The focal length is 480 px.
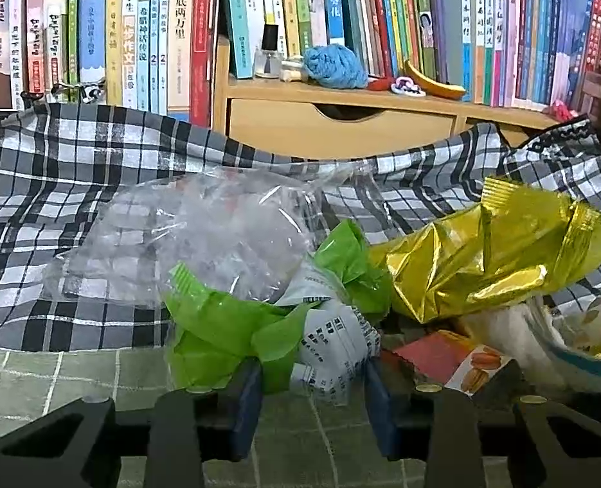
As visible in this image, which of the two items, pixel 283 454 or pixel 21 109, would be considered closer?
pixel 283 454

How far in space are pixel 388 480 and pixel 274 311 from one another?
0.08m

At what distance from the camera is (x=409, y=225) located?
0.39 metres

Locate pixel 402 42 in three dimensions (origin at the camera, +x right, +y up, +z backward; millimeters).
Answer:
(111, 225, -493)

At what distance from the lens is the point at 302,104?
443 mm

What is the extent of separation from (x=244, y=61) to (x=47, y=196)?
8.92 inches

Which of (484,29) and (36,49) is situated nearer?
(36,49)

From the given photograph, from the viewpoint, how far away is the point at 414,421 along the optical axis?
9.2 cm

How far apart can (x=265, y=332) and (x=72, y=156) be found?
325mm

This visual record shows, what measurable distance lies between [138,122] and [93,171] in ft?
0.20

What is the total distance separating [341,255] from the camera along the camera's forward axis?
0.656ft

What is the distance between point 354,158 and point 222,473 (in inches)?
13.55

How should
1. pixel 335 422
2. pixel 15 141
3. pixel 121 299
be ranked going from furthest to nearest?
pixel 15 141 → pixel 121 299 → pixel 335 422

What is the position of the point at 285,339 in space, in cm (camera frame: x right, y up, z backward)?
(-0.5, -3.0, -14.8)

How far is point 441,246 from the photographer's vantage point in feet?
0.72

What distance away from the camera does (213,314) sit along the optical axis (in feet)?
0.51

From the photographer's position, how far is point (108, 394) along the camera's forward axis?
7.72 inches

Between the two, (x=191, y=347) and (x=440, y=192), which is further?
(x=440, y=192)

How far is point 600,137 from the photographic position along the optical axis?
0.46 m

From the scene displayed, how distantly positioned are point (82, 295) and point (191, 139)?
199 millimetres

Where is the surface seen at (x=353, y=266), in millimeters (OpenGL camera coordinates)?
(22, -9, -200)

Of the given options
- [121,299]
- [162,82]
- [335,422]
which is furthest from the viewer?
[162,82]

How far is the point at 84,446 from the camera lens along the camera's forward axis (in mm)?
72
